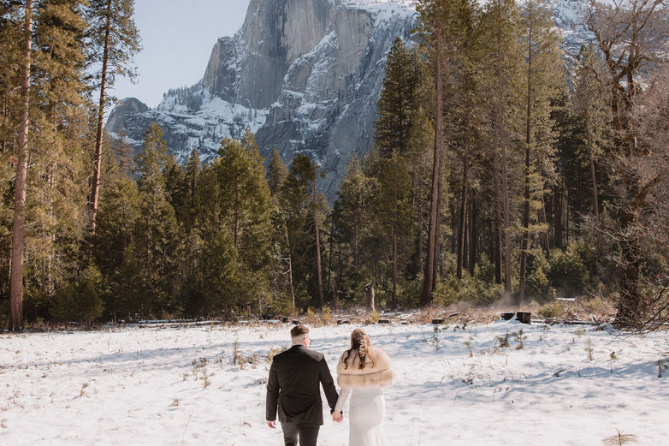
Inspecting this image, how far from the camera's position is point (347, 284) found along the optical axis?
111 feet

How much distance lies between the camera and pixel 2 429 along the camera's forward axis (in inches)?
242

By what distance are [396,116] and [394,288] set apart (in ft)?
36.7

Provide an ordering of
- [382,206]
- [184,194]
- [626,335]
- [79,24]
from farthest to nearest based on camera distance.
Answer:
[184,194] > [382,206] > [79,24] > [626,335]

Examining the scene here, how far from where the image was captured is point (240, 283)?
2249cm

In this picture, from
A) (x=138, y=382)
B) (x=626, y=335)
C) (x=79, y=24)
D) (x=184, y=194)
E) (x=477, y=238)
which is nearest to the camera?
(x=138, y=382)

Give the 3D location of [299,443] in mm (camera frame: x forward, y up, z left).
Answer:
(4478, -2134, 337)

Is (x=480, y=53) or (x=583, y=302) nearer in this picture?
(x=583, y=302)

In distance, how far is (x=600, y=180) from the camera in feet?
120

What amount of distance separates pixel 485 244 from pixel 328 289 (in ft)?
69.3

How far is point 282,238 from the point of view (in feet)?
101

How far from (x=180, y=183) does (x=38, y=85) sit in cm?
2064

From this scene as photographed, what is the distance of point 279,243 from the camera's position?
30.6m

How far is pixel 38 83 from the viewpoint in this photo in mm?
16585

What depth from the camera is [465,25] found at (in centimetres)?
2233

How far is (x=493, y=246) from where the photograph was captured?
47.0 m

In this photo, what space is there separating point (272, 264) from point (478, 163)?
14146 mm

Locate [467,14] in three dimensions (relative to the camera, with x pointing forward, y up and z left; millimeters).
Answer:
(21966, 9576, -6127)

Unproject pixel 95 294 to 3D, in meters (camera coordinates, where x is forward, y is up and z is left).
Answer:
(18.54, -2.86, 9.61)

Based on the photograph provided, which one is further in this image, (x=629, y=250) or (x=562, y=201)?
(x=562, y=201)

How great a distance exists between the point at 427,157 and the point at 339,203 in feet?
43.1

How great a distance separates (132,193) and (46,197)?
816 cm

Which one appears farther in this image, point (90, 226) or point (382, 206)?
point (382, 206)
